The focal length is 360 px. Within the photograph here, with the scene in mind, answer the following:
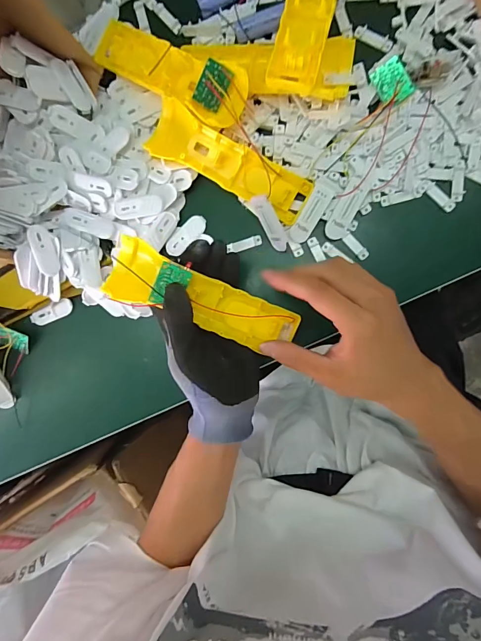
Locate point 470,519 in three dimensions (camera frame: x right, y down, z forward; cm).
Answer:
(25.2, 21.8, 39.6)

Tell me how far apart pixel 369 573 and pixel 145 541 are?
0.703 feet

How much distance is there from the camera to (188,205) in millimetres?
366

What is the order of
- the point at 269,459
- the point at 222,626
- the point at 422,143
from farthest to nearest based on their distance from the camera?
the point at 269,459
the point at 422,143
the point at 222,626

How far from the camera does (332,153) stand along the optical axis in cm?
33.8

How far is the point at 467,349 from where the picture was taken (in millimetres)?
995

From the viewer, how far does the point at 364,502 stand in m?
0.365

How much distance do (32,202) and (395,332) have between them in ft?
1.111

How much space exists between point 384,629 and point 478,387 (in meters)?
0.953

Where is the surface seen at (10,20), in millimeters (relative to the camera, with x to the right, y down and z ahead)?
(-197, -256, 308)

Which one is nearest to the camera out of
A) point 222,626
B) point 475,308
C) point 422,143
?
point 222,626

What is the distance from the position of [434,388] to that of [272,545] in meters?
0.234

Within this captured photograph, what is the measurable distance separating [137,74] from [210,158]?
10.4cm

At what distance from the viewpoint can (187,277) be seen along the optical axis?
0.950ft

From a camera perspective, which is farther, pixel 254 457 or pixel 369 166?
pixel 254 457

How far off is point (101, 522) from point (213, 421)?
1.682ft

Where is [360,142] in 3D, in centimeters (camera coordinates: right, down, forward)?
(11.0, -16.4, 33.1)

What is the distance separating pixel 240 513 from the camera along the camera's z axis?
0.405 m

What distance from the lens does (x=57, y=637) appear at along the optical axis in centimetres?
26.9

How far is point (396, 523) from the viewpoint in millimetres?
344

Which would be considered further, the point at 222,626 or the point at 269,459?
the point at 269,459

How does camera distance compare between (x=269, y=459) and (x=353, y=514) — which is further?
(x=269, y=459)

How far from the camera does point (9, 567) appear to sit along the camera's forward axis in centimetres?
67.2
